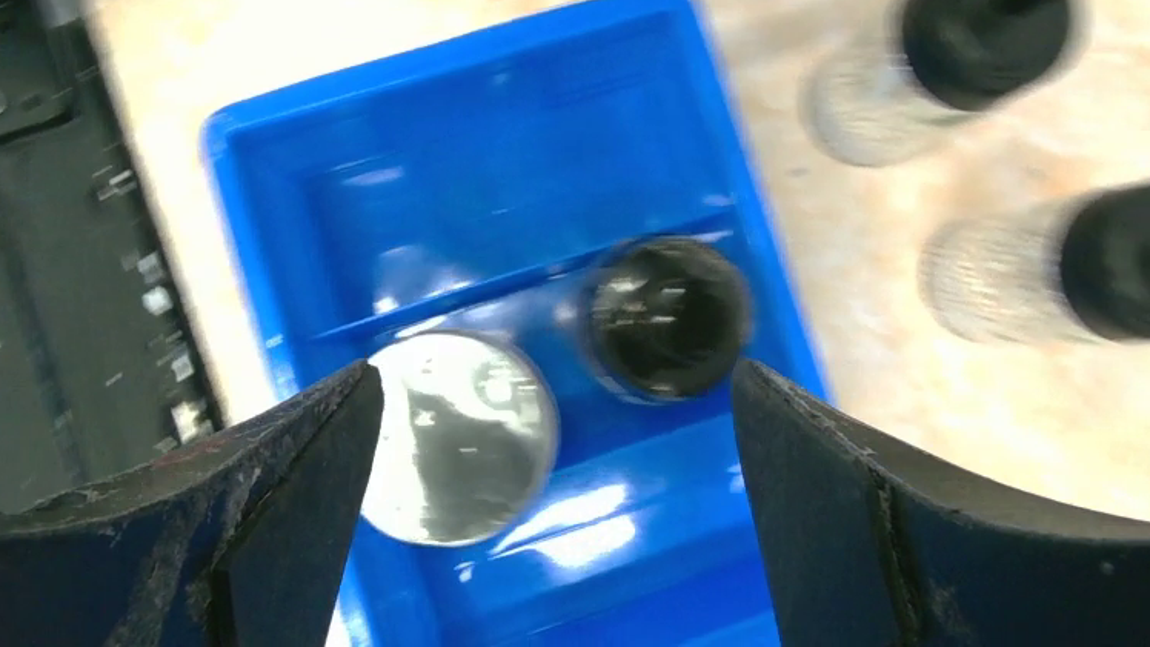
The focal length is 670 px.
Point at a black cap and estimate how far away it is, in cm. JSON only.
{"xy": [1141, 263], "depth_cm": 24.0}
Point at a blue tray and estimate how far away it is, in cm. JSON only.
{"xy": [435, 177], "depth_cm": 33.1}
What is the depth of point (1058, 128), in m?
0.360
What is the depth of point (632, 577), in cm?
32.4
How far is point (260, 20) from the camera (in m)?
0.336
